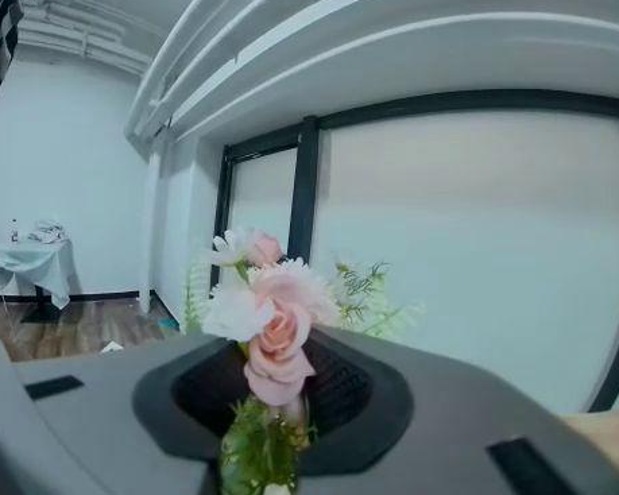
The additional distance from the camera to point <153, 224>, beyond point <312, 196>, is 0.572 meters.
In camera coordinates, point <318, 211> has a depth of 1.190 meters.
Of point <165, 142> and point <312, 153>, the one nearer the lens is point <312, 153>.
Point <153, 224> lies at a distance from point <165, 142> of about 0.909 meters.
The z-distance from the camera to point <196, 99> is 1.181 meters.
Point <225, 130> is at a depth of 1.284 meters.
